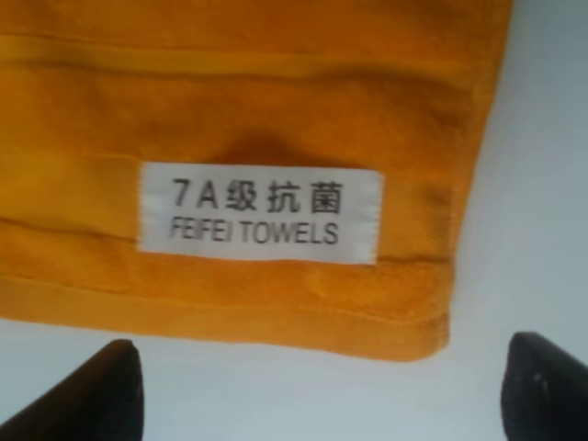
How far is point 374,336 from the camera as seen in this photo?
0.598ft

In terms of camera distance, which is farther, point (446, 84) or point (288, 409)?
point (288, 409)

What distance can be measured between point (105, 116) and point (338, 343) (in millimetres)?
109

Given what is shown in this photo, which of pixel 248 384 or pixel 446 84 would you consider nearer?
pixel 446 84

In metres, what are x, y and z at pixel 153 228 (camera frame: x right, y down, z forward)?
(-0.049, 0.001, 0.187)

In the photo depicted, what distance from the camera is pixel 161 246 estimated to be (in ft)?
0.615

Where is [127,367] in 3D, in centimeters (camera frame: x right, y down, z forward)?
(-3.5, 2.9, 11.3)

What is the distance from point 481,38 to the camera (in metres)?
0.167

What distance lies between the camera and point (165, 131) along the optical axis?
0.185m

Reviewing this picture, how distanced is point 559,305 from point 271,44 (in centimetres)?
12.7

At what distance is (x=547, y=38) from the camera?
0.175 metres

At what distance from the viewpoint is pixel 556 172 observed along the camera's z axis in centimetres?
18.0

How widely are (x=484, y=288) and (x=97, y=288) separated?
0.133m

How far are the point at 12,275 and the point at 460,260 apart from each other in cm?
15.9

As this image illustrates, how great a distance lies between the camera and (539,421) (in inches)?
4.17

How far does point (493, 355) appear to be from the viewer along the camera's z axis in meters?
0.191
